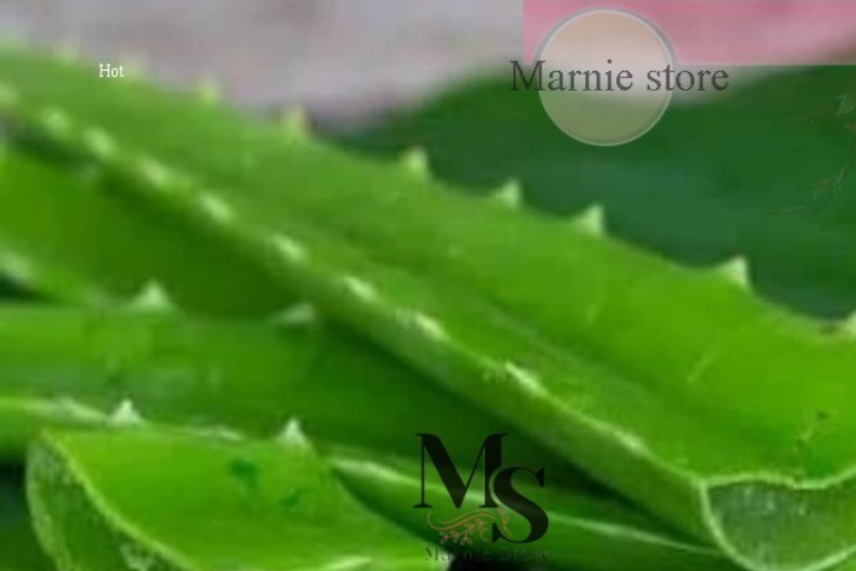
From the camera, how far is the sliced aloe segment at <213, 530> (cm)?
It's about 48.5 cm away.
